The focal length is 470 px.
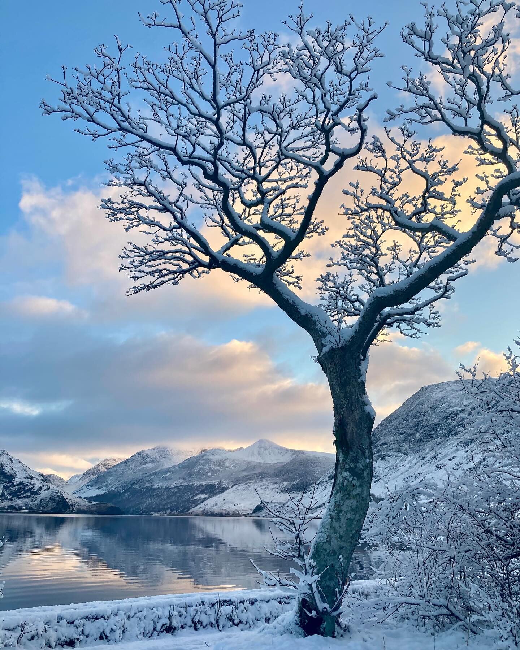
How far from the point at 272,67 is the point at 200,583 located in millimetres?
27151

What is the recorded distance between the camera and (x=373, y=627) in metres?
9.80

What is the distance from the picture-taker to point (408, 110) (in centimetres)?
1159

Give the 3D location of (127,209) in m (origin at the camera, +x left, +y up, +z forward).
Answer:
(3.73, 3.26, 13.32)

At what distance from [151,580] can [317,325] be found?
24.7 m

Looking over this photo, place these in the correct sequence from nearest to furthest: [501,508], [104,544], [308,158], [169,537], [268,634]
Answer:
[501,508] < [268,634] < [308,158] < [104,544] < [169,537]

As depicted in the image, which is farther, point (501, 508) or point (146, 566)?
point (146, 566)

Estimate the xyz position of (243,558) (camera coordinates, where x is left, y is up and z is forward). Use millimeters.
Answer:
(1493, -21209, 43000)

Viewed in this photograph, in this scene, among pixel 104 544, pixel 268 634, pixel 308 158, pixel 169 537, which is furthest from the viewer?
pixel 169 537

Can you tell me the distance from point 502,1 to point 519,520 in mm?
10453

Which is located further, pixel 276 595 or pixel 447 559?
pixel 276 595

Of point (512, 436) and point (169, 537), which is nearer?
point (512, 436)

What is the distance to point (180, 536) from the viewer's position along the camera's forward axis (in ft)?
246

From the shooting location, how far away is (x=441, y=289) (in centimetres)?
1436

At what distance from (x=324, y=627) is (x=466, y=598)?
2.75 m

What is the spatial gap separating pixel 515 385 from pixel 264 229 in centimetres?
692

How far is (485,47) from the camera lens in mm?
10375

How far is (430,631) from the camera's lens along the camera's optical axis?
9.11 m

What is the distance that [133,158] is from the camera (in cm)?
1278

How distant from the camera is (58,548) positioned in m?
49.9

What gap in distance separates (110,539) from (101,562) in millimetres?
28013

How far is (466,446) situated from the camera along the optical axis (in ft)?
29.7

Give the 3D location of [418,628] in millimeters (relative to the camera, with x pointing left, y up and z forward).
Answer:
(-3157, -6037, 9414)
